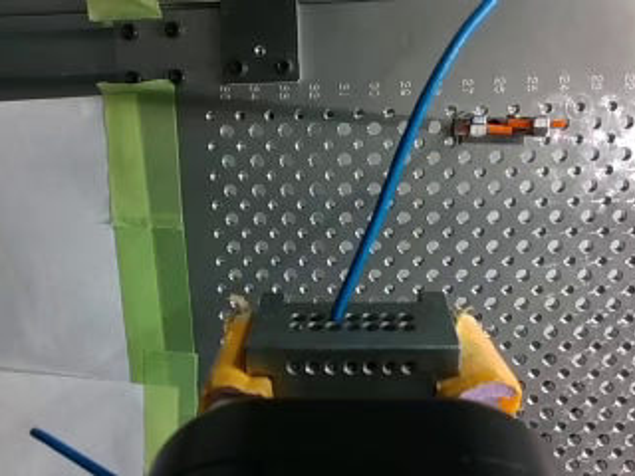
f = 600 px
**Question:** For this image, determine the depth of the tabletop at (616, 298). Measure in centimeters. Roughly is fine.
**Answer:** 40 cm

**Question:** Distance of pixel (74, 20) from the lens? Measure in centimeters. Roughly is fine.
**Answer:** 41 cm

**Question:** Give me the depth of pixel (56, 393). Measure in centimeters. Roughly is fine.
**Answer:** 46 cm

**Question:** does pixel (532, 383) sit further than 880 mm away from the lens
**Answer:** Nope

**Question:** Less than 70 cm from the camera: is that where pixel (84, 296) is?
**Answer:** Yep

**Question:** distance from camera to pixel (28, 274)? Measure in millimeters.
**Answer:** 448 mm

